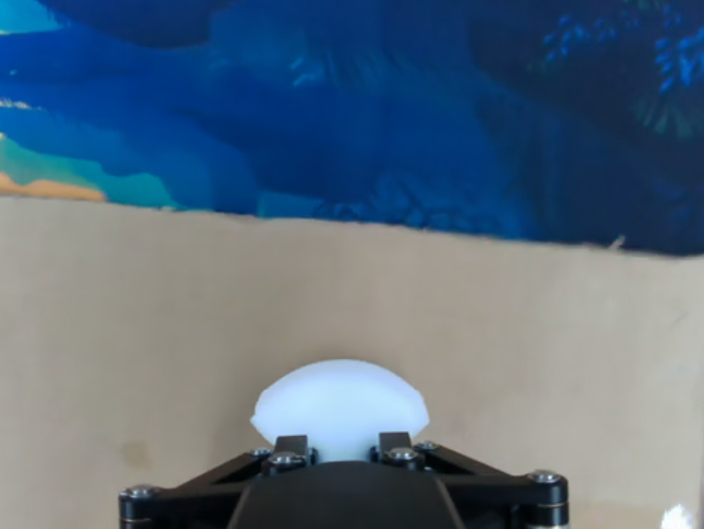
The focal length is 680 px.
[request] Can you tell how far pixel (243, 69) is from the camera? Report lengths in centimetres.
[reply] 28.8 centimetres
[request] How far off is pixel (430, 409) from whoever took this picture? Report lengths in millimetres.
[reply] 288 millimetres
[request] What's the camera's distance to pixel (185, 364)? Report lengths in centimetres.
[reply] 28.8 centimetres
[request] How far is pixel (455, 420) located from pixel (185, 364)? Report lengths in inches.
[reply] 4.6 inches
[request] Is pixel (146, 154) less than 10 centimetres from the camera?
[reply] no
